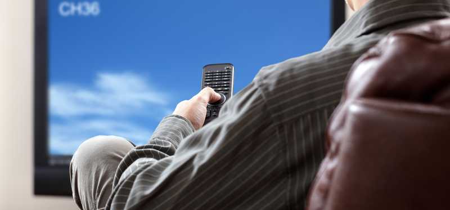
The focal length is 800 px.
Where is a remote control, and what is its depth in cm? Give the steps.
Location: (219, 85)
Endpoints: (212, 120), (221, 63)
Size in pixels = sqrt((221 - 212)^2 + (120 - 63)^2) = 58 px
Physical size: about 15.0 cm
Depth = focal length * physical size / size in pixels = 800 * 15.0 / 58 = 206.9 cm
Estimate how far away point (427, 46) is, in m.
1.038
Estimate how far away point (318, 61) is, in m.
1.379
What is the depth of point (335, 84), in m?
1.355
